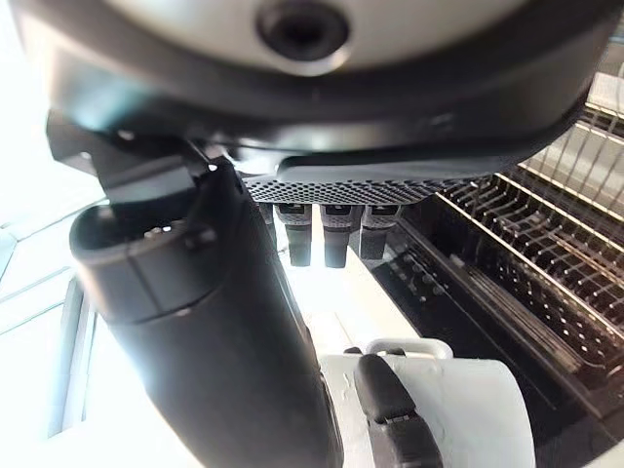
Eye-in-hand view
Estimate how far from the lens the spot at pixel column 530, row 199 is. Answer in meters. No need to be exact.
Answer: About 0.50 m from the camera.
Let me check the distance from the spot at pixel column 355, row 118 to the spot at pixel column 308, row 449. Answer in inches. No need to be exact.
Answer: approx 3 in
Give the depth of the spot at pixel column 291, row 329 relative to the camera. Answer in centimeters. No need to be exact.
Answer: The camera is 7 cm from the spot at pixel column 291, row 329.
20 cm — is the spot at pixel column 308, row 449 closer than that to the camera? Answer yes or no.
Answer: Yes
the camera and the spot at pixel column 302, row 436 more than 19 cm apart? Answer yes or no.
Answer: No
